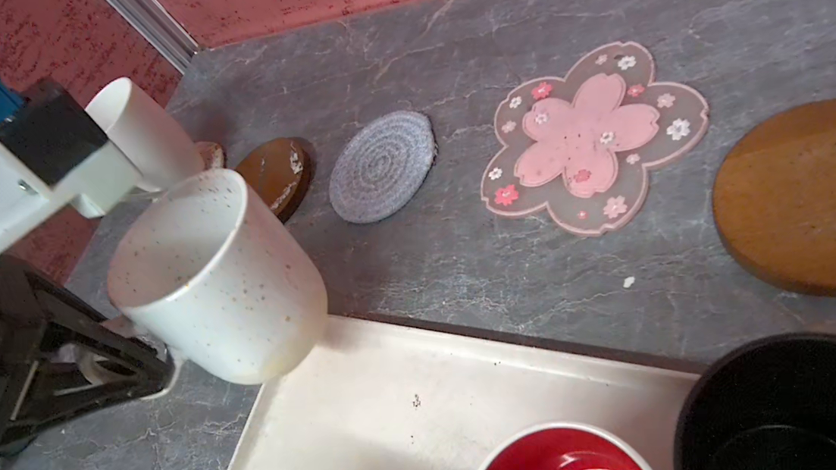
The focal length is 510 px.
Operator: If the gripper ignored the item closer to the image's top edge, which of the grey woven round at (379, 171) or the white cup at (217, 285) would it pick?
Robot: the white cup
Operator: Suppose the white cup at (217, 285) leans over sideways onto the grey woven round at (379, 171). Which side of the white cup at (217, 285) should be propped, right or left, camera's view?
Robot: right
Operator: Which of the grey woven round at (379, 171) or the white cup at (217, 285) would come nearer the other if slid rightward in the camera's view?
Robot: the white cup
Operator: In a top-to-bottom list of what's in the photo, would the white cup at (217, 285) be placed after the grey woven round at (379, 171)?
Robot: yes
